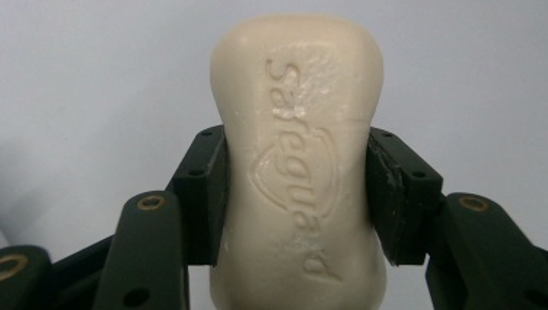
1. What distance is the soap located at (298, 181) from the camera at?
Roughly 8.1 centimetres.
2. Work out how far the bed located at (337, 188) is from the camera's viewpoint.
This image doesn't seem to have a bed in it.
